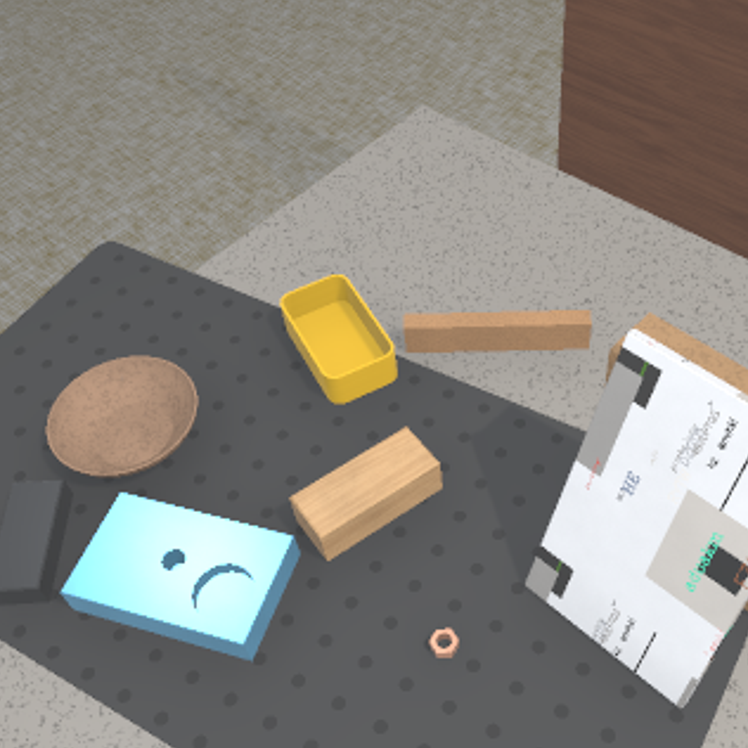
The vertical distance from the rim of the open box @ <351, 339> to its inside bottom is 2.2 centimetres.
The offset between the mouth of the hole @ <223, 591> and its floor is 0.9 centimetres.
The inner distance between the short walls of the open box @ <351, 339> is 7.8 centimetres.
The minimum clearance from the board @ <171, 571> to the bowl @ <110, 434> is 1.0 centimetres.
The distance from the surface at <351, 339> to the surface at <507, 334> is 10.1 centimetres.
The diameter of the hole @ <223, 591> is 3.2 centimetres.
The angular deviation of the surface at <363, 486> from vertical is 90°.
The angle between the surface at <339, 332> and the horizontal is 0°.
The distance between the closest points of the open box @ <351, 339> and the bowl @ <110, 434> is 7.0 centimetres.
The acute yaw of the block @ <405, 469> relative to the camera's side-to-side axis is 33°.
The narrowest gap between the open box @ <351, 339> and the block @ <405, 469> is 5.4 centimetres.
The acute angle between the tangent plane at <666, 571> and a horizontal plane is 65°.
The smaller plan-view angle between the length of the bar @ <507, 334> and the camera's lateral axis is 4°.
